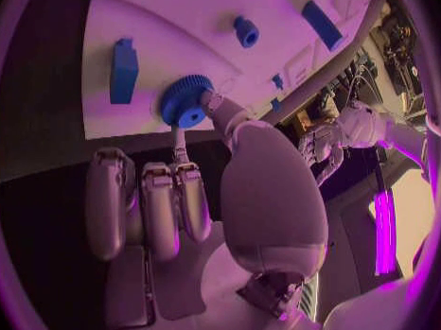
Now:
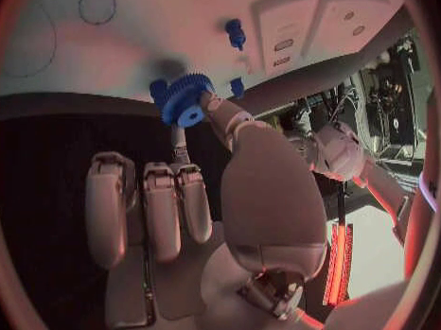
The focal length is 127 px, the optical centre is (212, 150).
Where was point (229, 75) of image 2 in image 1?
[271, 98]
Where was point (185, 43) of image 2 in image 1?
[253, 92]
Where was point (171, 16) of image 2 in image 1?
[252, 83]
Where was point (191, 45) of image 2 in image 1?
[256, 92]
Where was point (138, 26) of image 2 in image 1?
[238, 90]
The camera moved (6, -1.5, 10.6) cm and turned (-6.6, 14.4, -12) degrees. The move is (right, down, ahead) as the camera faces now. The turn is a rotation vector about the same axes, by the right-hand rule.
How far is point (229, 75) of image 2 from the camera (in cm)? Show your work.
Match in image 1: (271, 98)
Lens distortion: too large to triangulate
Depth ≈ 17.5 cm
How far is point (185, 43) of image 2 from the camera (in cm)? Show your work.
Match in image 1: (253, 92)
Lens distortion: too large to triangulate
Depth ≈ 9.6 cm
